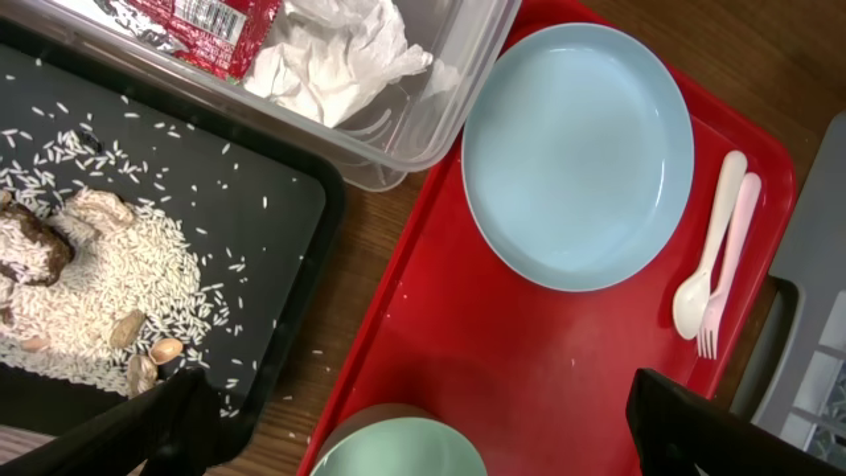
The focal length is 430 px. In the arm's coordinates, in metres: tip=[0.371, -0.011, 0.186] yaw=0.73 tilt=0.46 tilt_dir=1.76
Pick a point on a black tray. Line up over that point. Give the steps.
Black tray: at (45, 405)
Where the gripper would land: (348, 269)
Offset right in the image ≈ -0.175 m
Offset up in the image ≈ -0.074 m
Image right, in the arm's axes = (cos(yaw), sin(yaw)) = (cos(0.73), sin(0.73)) = (0.745, 0.667)
Image up, in the arm's axes = (-sin(yaw), cos(yaw)) = (-0.667, 0.745)
Move = offset right × image right + offset up × image up = -0.175 × (0.745, 0.667) + (-0.074) × (-0.667, 0.745) = (-0.081, -0.172) m
Goal = tip + move = (0.371, -0.011) + (-0.081, -0.172) = (0.290, -0.183) m
Distance to move = √((-0.081)² + (-0.172)²) = 0.190 m
Lined up to begin with (within 0.02 m)? 0.190 ≥ 0.02, so no
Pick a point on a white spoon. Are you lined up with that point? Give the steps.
White spoon: at (692, 296)
Where the gripper would land: (348, 269)
Offset right in the image ≈ 0.274 m
Offset up in the image ≈ -0.029 m
Image right, in the arm's axes = (cos(yaw), sin(yaw)) = (cos(0.73), sin(0.73)) = (0.745, 0.667)
Image up, in the arm's axes = (-sin(yaw), cos(yaw)) = (-0.667, 0.745)
Move = offset right × image right + offset up × image up = 0.274 × (0.745, 0.667) + (-0.029) × (-0.667, 0.745) = (0.223, 0.161) m
Goal = tip + move = (0.371, -0.011) + (0.223, 0.161) = (0.594, 0.150) m
Distance to move = √(0.223² + 0.161²) = 0.275 m
Lined up (within 0.02 m)? 0.275 ≥ 0.02, so no
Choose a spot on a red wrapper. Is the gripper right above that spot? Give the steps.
Red wrapper: at (221, 27)
Where the gripper would land: (348, 269)
Offset right in the image ≈ -0.070 m
Offset up in the image ≈ 0.135 m
Image right, in the arm's axes = (cos(yaw), sin(yaw)) = (cos(0.73), sin(0.73)) = (0.745, 0.667)
Image up, in the arm's axes = (-sin(yaw), cos(yaw)) = (-0.667, 0.745)
Move = offset right × image right + offset up × image up = -0.070 × (0.745, 0.667) + 0.135 × (-0.667, 0.745) = (-0.142, 0.054) m
Goal = tip + move = (0.371, -0.011) + (-0.142, 0.054) = (0.229, 0.043) m
Distance to move = √((-0.142)² + 0.054²) = 0.152 m
Lined up (within 0.02 m)? 0.152 ≥ 0.02, so no
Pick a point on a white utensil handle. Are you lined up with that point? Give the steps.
White utensil handle: at (732, 171)
Where the gripper would land: (348, 269)
Offset right in the image ≈ 0.308 m
Offset up in the image ≈ 0.074 m
Image right, in the arm's axes = (cos(yaw), sin(yaw)) = (cos(0.73), sin(0.73)) = (0.745, 0.667)
Image up, in the arm's axes = (-sin(yaw), cos(yaw)) = (-0.667, 0.745)
Move = offset right × image right + offset up × image up = 0.308 × (0.745, 0.667) + 0.074 × (-0.667, 0.745) = (0.180, 0.261) m
Goal = tip + move = (0.371, -0.011) + (0.180, 0.261) = (0.551, 0.250) m
Distance to move = √(0.180² + 0.261²) = 0.317 m
Lined up (within 0.02 m)? 0.317 ≥ 0.02, so no
